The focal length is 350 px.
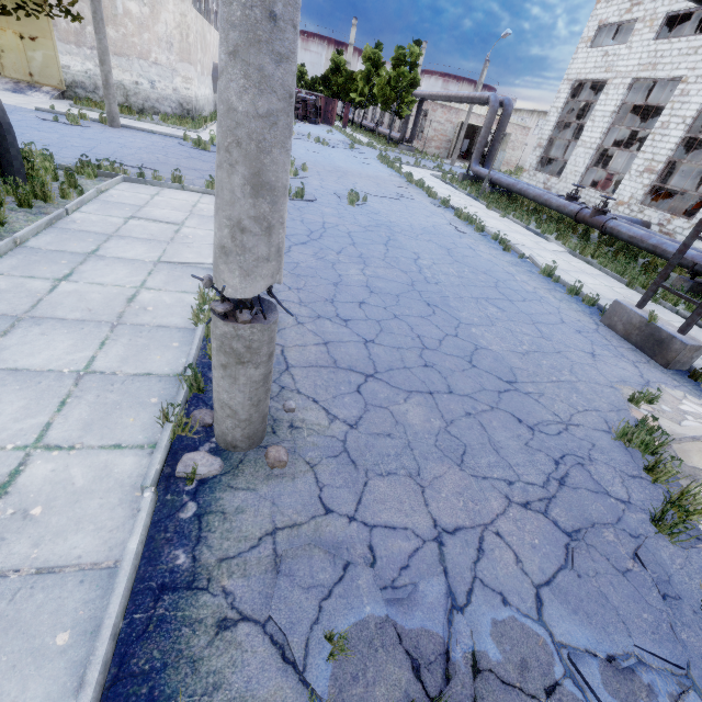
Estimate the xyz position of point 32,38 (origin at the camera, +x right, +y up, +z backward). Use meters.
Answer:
(-16.07, 15.74, -17.70)

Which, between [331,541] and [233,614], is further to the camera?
[331,541]

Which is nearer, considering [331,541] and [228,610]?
[228,610]

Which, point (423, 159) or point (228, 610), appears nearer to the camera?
point (228, 610)

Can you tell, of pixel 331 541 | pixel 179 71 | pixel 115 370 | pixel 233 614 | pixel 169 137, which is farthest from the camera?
pixel 179 71

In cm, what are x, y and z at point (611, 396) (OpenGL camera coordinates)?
(412, -72, -555)

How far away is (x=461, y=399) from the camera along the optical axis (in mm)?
4699

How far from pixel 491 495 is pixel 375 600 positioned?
1632 mm

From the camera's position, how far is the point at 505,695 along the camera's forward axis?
2.27 meters

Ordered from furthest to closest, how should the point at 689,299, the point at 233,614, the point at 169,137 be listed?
the point at 169,137 → the point at 689,299 → the point at 233,614

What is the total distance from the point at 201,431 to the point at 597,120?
26603 millimetres

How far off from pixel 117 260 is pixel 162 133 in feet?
46.8

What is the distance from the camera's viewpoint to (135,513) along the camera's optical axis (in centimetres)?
271

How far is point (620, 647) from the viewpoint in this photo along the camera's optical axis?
103 inches

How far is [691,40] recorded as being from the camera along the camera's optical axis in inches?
618

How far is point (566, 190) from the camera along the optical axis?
21.8 metres

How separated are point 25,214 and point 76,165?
3314mm

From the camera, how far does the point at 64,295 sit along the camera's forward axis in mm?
4785

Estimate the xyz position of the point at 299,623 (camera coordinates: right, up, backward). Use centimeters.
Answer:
(-33, -179, -230)

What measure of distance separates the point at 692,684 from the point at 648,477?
2191 millimetres

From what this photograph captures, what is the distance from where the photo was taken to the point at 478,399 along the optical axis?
15.7ft

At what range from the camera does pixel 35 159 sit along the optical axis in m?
9.15

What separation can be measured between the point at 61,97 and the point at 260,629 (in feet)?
89.2
